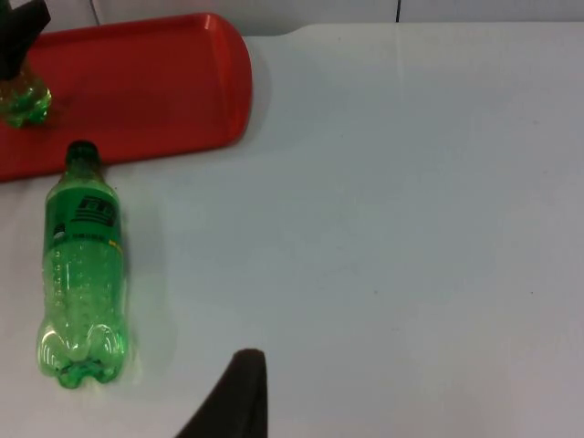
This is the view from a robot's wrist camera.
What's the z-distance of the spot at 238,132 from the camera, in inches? 22.7 inches
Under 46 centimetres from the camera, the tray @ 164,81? No
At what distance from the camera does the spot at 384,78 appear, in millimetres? 651 millimetres
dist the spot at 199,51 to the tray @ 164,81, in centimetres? 6.9 centimetres
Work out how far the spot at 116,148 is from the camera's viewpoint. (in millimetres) 585 millimetres
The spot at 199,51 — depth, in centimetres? 69.5 centimetres
